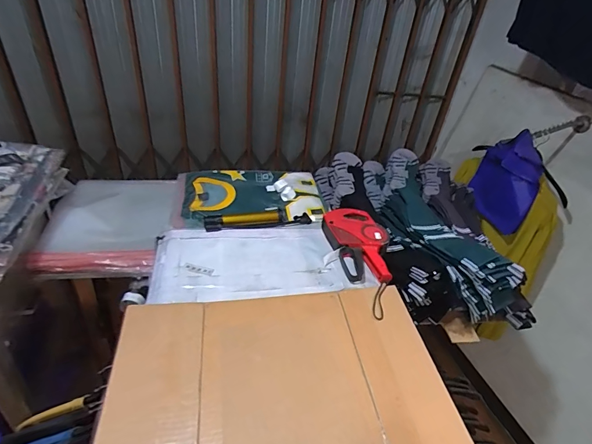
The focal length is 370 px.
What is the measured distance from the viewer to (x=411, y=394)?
57.2cm

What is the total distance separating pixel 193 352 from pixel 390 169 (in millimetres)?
756

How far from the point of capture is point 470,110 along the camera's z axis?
187.5 cm

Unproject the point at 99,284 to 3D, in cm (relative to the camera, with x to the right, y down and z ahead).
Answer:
(-56.4, 18.1, 112.4)

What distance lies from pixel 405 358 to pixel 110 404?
0.458 meters

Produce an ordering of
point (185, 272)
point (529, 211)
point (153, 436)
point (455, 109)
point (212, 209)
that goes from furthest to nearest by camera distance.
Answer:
point (455, 109) > point (529, 211) > point (212, 209) > point (185, 272) > point (153, 436)

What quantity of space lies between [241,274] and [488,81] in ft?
5.507

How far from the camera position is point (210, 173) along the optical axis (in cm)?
112.3

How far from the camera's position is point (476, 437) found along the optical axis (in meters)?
0.813

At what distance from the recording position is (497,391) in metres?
1.513

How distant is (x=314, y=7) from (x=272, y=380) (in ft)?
5.736

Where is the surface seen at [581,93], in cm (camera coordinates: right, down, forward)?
(116.6, -52.6, 140.3)

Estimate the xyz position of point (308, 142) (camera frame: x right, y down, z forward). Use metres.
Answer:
(0.077, -0.465, 2.159)

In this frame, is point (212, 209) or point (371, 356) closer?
point (371, 356)

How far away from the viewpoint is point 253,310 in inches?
27.58

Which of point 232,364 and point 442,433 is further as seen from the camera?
point 232,364

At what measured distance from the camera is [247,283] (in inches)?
30.11

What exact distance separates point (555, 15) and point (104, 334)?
187.5 cm

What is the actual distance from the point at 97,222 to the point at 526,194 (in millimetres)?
1357

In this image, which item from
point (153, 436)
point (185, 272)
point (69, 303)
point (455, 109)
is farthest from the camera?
point (455, 109)

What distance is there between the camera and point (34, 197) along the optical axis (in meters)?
0.794

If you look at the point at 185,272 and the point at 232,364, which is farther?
the point at 185,272

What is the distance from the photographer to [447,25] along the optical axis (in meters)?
1.876
